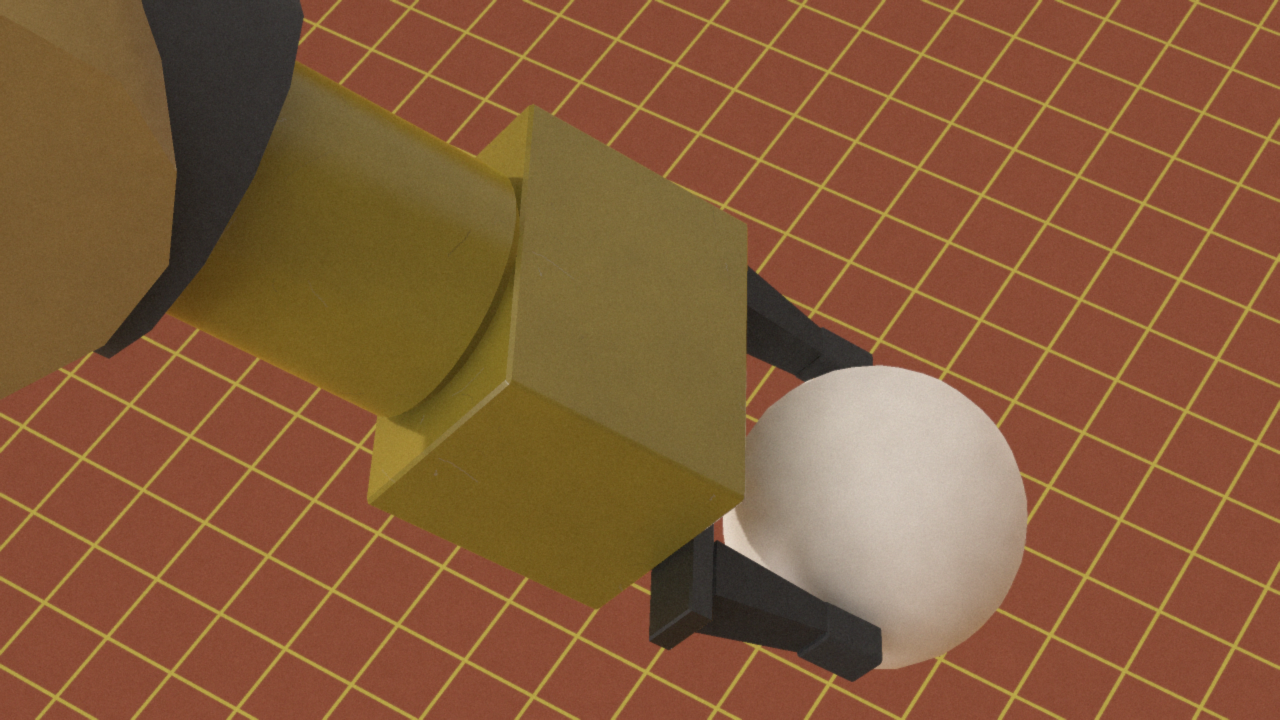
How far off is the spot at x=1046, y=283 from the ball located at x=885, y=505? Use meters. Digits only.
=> 0.357
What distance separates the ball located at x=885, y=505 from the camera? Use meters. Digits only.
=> 0.555
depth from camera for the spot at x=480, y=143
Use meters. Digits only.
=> 0.941
